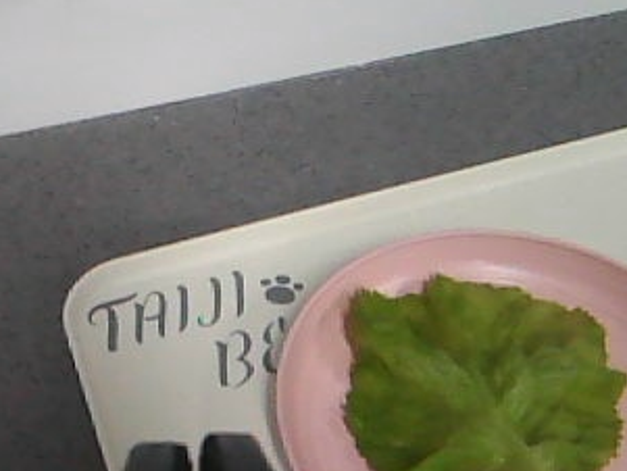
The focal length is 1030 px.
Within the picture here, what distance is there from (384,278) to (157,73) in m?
0.196

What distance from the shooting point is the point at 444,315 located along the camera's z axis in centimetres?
47.7

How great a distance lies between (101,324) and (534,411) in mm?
201

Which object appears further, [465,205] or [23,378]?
[465,205]

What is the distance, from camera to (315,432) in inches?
17.50

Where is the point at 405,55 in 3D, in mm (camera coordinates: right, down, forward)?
(56, -112, 652)

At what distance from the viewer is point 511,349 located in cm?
46.2

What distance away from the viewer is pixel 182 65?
0.595 m

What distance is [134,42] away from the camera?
0.571m

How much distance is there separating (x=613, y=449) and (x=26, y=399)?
0.255 metres

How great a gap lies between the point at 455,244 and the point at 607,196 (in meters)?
0.109

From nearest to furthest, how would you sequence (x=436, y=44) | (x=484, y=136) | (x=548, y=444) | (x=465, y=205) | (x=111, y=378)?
(x=548, y=444) < (x=111, y=378) < (x=465, y=205) < (x=484, y=136) < (x=436, y=44)

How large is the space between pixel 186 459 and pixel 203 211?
445 millimetres

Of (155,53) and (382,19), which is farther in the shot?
(382,19)

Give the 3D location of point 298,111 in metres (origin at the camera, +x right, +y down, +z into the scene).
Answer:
(-0.009, -0.073, 0.611)

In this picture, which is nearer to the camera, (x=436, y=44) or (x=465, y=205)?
(x=465, y=205)

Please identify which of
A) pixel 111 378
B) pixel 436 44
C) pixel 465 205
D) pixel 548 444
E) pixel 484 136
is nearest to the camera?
pixel 548 444

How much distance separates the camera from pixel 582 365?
455mm

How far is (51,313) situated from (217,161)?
13.7cm

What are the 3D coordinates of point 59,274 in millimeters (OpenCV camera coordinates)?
(-129, 20, 513)

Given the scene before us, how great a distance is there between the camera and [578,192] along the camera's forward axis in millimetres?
567

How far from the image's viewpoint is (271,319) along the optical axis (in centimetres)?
49.7

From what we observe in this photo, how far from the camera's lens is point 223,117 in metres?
0.604
